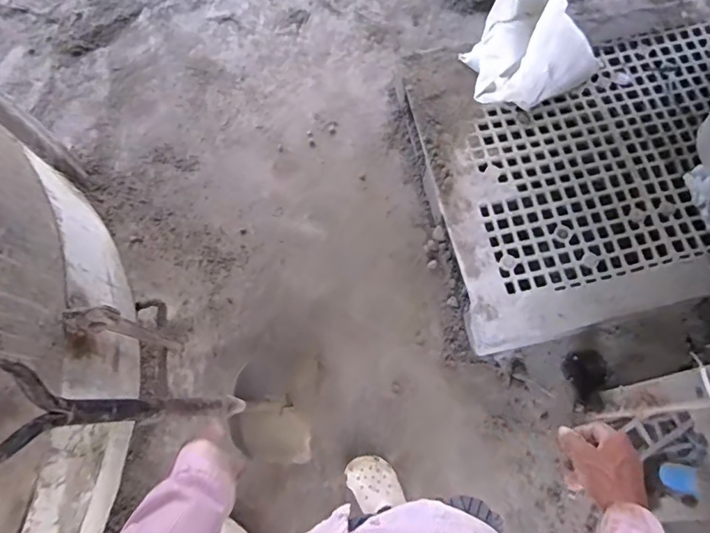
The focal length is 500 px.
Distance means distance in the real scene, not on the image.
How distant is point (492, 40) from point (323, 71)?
2.481ft

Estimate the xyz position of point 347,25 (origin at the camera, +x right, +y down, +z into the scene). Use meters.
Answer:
(-0.027, -0.951, 1.920)

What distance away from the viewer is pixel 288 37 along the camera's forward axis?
193.5 centimetres

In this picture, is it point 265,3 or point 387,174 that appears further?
point 265,3

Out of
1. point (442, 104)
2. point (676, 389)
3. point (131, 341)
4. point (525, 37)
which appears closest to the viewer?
point (131, 341)

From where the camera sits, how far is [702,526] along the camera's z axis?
4.367ft

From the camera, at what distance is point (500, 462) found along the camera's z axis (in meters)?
1.41

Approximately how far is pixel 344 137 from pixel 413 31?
54.6cm

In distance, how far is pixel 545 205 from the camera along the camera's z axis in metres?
1.46

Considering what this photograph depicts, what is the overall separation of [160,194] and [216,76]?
20.47 inches

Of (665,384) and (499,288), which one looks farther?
(499,288)

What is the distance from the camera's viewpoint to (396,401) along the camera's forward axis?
4.739 feet

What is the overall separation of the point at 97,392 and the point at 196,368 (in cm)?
68.5

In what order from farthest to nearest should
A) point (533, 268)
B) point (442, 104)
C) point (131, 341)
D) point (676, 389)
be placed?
1. point (442, 104)
2. point (533, 268)
3. point (676, 389)
4. point (131, 341)

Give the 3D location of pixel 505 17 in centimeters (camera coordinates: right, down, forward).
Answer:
(42.1, -69.5, 132.7)

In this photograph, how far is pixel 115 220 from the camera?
65.81 inches

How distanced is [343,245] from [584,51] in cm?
94.9

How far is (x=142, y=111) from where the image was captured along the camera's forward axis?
187.2cm

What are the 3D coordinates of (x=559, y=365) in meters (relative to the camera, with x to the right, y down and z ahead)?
(0.605, 0.287, 1.472)

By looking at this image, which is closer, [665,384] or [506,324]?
[665,384]

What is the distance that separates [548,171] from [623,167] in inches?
9.08

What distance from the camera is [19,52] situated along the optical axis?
1996mm

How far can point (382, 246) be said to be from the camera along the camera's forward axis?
158.6 centimetres
